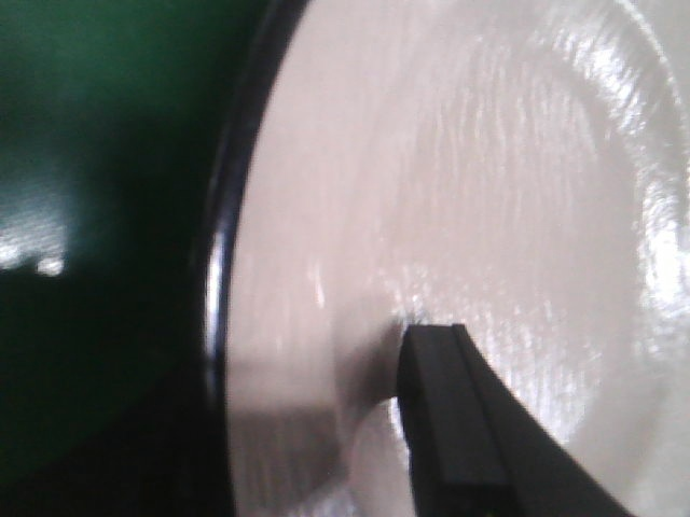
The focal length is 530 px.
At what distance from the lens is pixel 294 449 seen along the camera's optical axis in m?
0.097

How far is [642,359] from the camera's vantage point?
0.539ft

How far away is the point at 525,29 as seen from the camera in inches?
5.31

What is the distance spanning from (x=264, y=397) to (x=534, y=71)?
0.106 metres

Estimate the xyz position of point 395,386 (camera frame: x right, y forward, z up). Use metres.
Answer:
(0.013, 0.117, -0.033)

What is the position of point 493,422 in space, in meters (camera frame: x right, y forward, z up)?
(0.022, 0.075, -0.026)

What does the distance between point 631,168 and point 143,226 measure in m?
0.138

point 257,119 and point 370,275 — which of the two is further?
point 370,275

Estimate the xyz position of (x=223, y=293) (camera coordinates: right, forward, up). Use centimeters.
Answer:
(-1.7, 8.4, -0.9)

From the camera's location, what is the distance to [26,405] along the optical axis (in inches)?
3.92

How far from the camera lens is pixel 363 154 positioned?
11.2 cm

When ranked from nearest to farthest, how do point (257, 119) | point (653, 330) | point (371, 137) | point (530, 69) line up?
point (257, 119) → point (371, 137) → point (530, 69) → point (653, 330)

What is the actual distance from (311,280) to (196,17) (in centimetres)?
6.0

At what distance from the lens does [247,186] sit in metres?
0.087

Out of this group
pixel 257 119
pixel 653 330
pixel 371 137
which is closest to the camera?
pixel 257 119

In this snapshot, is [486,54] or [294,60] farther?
[486,54]

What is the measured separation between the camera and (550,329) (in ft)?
0.489

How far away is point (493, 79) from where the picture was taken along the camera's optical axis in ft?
0.435

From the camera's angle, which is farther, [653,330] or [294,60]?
[653,330]

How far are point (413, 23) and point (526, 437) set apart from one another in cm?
8.3

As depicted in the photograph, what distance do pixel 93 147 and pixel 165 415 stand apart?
0.055m

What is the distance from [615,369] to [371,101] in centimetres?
11.4

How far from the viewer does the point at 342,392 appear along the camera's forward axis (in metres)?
0.108
